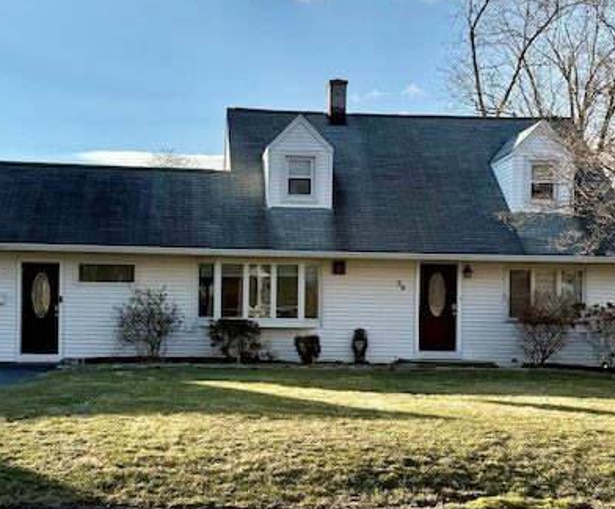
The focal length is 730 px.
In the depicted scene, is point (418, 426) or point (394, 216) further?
point (394, 216)

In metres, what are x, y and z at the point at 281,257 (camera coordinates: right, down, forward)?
(-0.59, 0.08, 16.53)

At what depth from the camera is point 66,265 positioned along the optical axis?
16092 millimetres

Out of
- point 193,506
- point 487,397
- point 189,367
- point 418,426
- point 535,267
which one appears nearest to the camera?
point 193,506

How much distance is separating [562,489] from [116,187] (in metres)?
13.8

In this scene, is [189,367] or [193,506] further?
[189,367]

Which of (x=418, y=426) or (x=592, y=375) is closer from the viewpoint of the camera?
(x=418, y=426)

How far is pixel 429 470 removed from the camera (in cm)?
662

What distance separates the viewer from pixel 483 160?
19955 millimetres

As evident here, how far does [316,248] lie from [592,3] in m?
8.24

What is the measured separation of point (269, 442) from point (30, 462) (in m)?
2.25

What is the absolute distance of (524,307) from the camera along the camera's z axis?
1716 cm

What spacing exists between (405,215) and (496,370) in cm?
431

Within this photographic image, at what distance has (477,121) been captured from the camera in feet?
70.2

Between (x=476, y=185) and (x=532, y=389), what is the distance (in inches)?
304

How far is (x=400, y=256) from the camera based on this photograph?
16488 mm

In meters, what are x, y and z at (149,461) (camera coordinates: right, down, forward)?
(-1.43, 1.87, 6.48)

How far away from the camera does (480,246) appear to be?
55.5 feet

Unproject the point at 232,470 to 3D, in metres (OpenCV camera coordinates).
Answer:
(-0.66, 1.92, 6.39)

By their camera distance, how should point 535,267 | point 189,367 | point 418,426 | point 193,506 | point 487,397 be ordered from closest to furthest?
point 193,506, point 418,426, point 487,397, point 189,367, point 535,267

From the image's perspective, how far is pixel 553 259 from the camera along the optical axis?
1690cm

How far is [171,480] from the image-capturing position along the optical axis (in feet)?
20.1

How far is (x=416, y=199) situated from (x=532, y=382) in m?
6.17
